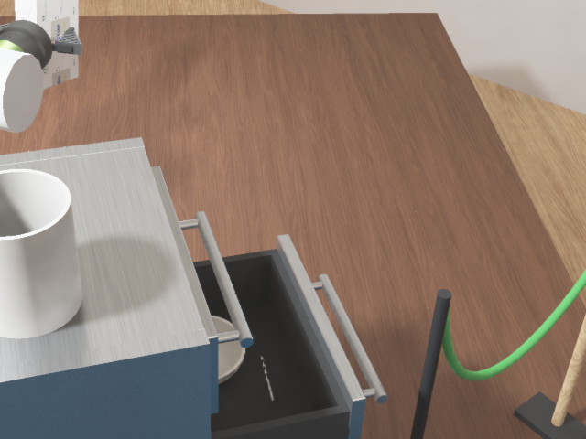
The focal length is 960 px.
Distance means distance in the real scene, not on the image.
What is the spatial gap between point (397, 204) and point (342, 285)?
244mm

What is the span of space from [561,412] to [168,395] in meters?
0.753

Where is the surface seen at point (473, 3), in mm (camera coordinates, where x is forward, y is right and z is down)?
(3529, 662, -793)

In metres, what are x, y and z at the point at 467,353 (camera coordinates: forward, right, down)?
(1.425, 0.258, 0.198)

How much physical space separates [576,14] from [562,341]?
7.054 feet

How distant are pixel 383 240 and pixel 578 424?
464mm

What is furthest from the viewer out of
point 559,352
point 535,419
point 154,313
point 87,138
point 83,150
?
point 87,138

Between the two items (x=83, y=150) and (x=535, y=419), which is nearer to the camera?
(x=83, y=150)

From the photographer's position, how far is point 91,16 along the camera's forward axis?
87.22 inches

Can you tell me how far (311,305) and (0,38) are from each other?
0.625 meters

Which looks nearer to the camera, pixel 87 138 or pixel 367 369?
pixel 367 369

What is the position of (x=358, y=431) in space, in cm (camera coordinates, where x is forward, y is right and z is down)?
(82.8, 5.6, 18.2)

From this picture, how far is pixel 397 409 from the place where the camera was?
1334mm

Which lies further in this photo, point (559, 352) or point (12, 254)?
point (559, 352)

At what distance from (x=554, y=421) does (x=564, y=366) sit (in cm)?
13.3

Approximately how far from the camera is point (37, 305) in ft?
2.157

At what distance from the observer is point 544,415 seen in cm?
131.8

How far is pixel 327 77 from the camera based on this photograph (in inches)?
80.59

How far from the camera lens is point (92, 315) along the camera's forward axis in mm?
693

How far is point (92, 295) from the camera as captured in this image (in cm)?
70.9

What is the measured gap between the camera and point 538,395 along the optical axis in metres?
1.346

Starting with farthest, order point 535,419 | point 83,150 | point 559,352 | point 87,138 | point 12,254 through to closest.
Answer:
point 87,138 > point 559,352 > point 535,419 > point 83,150 > point 12,254

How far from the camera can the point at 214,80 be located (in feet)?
6.616
